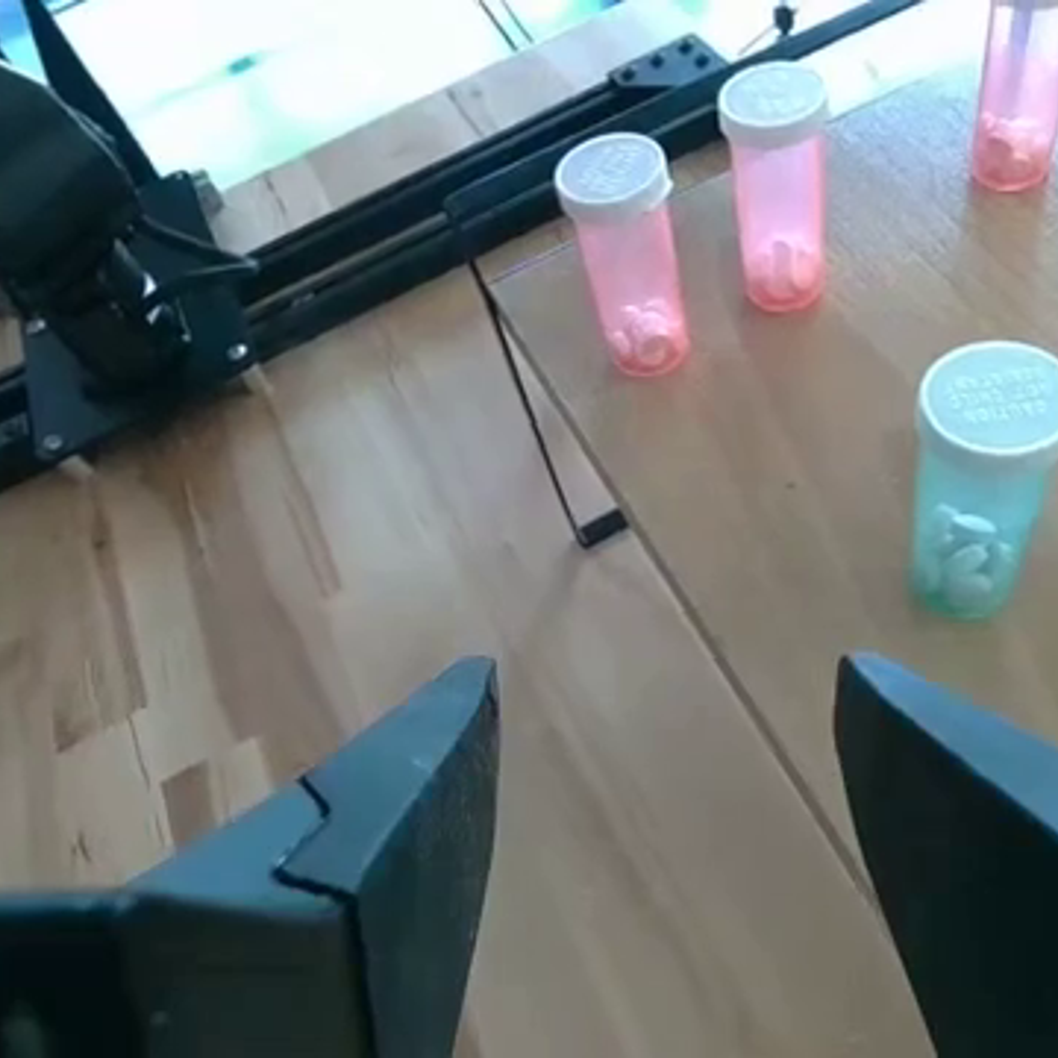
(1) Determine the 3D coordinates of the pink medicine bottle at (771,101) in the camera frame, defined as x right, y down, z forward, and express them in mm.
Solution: (43, -102, 227)
